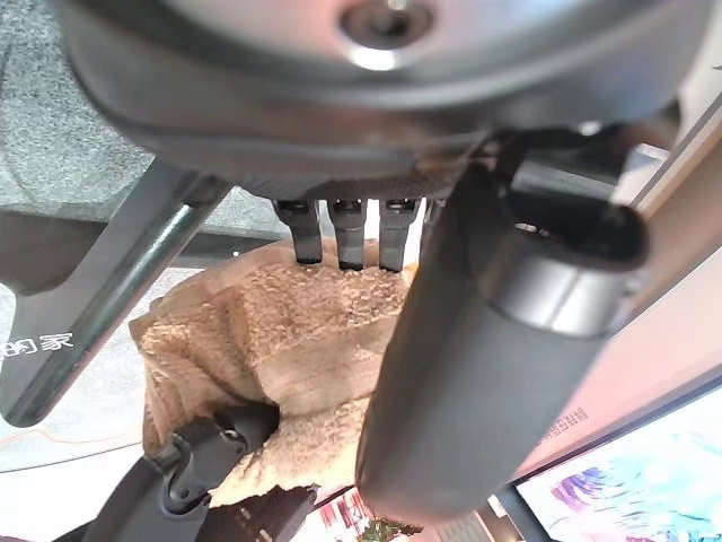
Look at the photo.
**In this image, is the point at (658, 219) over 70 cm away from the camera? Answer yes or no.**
yes

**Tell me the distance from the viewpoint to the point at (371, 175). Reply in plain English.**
Looks like 6.4 cm.

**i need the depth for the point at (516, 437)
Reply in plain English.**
I'd estimate 6.7 cm.

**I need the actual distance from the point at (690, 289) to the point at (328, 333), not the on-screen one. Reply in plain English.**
138.4 cm or so.

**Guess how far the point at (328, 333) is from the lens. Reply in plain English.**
Looks like 17.2 cm.

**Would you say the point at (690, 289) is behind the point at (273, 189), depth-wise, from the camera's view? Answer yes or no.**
yes

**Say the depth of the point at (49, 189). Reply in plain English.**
Around 52.7 cm.

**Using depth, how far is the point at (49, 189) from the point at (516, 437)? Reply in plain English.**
About 73.4 cm apart.

